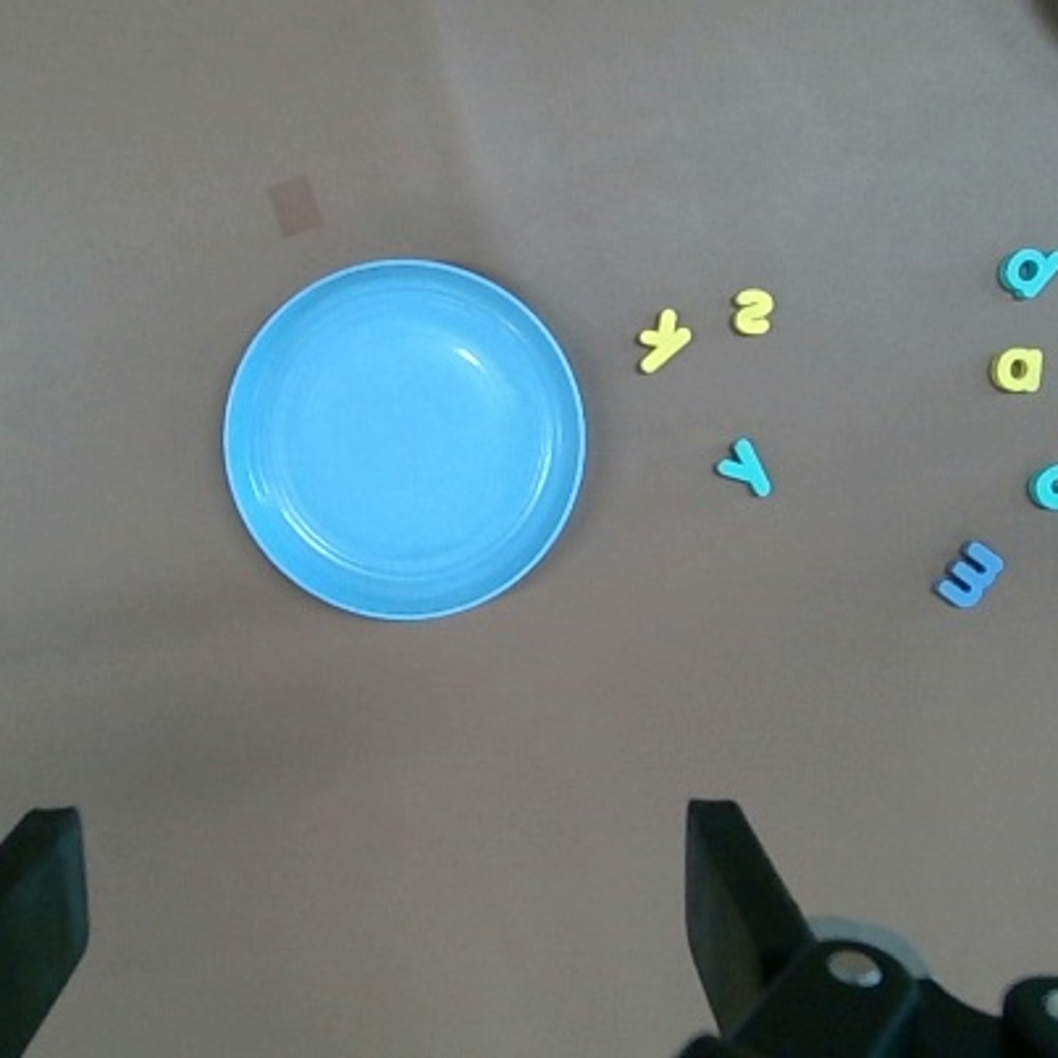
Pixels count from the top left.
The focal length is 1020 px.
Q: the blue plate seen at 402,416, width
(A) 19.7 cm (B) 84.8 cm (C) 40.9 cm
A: (A) 19.7 cm
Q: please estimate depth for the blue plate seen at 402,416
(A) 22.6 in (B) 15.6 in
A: (A) 22.6 in
